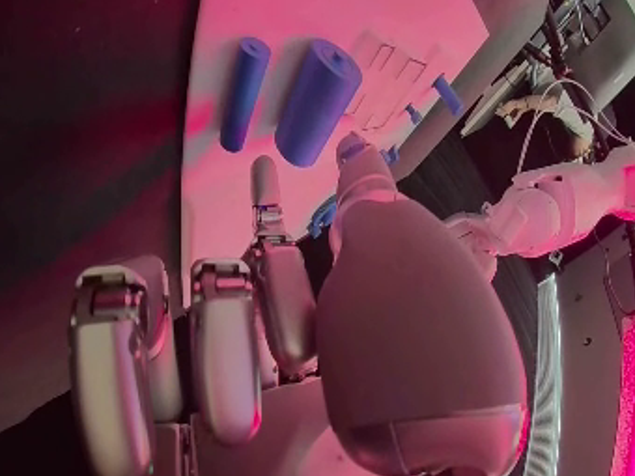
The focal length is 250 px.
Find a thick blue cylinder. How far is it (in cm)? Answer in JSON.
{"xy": [325, 81], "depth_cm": 11.6}
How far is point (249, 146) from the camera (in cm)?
15.7
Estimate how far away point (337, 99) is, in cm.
12.3
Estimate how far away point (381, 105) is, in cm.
19.8
